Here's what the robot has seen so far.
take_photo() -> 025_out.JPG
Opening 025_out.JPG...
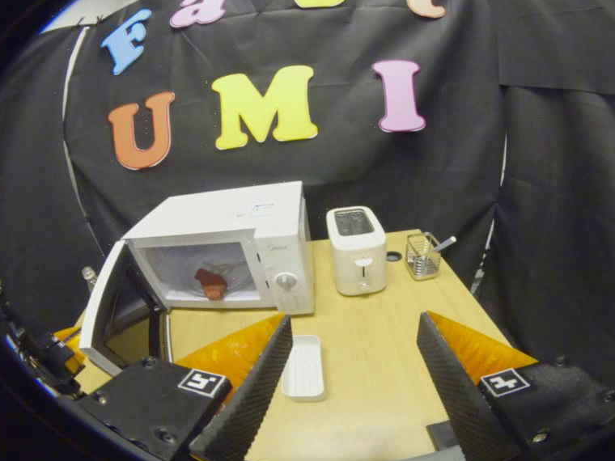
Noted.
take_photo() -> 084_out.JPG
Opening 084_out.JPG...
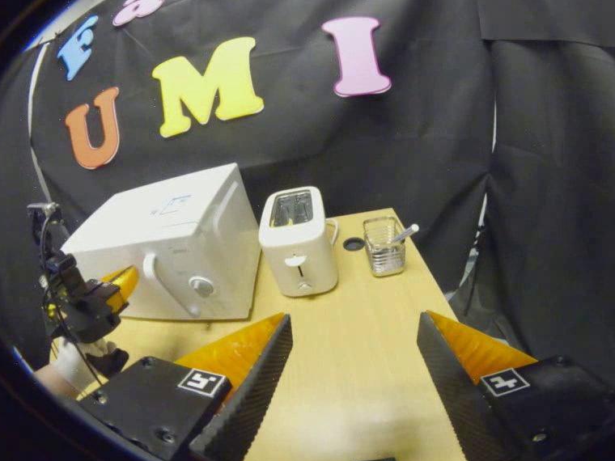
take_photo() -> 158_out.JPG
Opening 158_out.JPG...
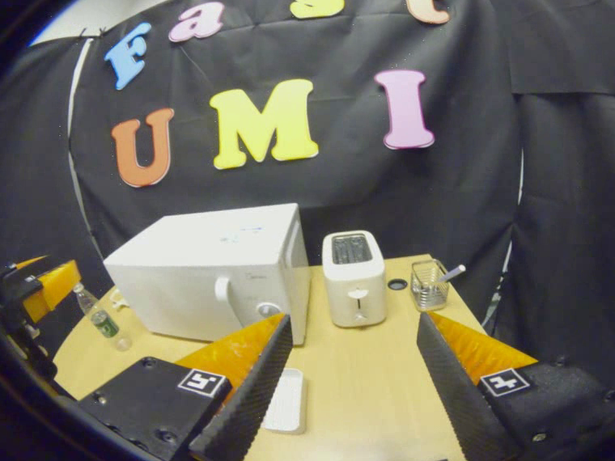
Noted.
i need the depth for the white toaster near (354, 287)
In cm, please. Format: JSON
{"result_cm": 49.8}

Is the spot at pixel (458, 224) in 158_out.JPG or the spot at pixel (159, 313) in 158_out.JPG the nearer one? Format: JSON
{"result": "spot at pixel (159, 313) in 158_out.JPG"}

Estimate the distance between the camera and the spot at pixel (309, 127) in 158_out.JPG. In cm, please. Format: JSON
{"result_cm": 78.3}

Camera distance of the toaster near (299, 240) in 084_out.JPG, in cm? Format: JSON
{"result_cm": 45.5}

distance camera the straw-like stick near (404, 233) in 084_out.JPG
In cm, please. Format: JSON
{"result_cm": 45.1}

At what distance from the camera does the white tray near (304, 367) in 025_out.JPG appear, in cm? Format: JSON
{"result_cm": 42.4}

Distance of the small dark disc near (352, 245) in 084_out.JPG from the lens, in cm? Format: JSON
{"result_cm": 65.7}

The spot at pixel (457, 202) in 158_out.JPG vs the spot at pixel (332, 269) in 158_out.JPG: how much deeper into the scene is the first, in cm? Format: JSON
{"result_cm": 27.0}

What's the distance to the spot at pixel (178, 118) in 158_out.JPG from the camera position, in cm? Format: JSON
{"result_cm": 75.4}

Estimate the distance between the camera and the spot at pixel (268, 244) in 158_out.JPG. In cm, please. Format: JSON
{"result_cm": 46.1}

